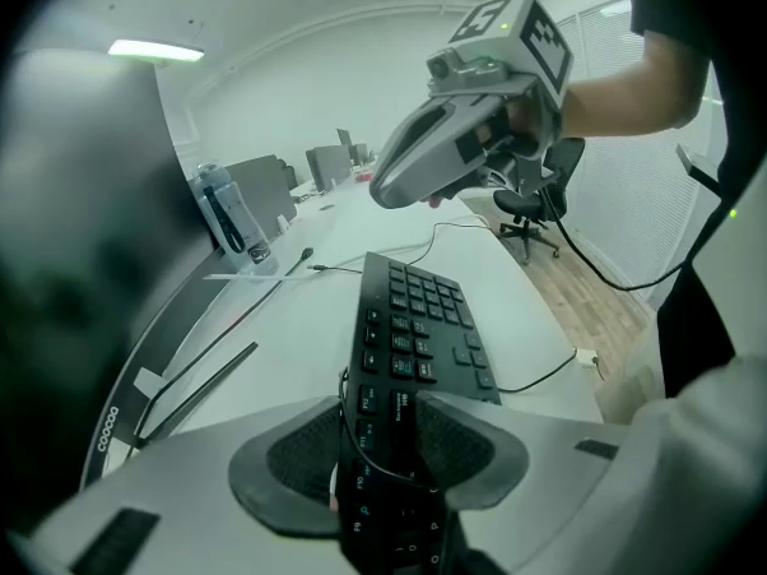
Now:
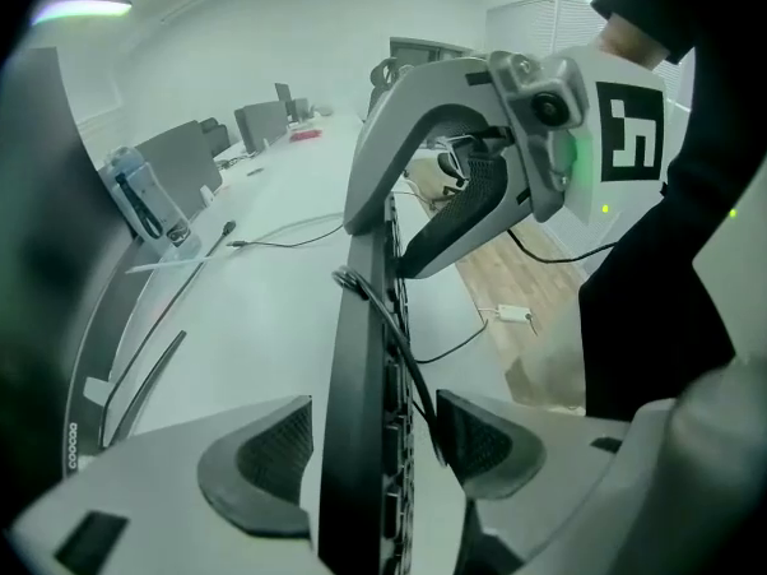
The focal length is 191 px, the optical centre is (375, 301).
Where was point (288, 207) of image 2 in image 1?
[363, 238]
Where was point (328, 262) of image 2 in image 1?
hidden
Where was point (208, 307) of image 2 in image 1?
[284, 322]
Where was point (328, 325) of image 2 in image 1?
hidden
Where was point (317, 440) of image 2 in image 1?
hidden
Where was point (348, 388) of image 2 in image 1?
moved
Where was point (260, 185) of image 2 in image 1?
[333, 219]
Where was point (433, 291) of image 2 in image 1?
[519, 320]
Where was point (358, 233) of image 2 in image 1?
moved
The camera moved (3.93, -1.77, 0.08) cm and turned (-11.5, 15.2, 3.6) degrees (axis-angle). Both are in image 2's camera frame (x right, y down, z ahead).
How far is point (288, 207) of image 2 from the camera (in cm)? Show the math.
Match in image 1: (363, 238)
Lens distortion: too large to triangulate
Depth ≈ 36.6 cm
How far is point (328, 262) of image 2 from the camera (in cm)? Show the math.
Match in image 1: hidden, so can't triangulate
Depth ≈ 26.4 cm
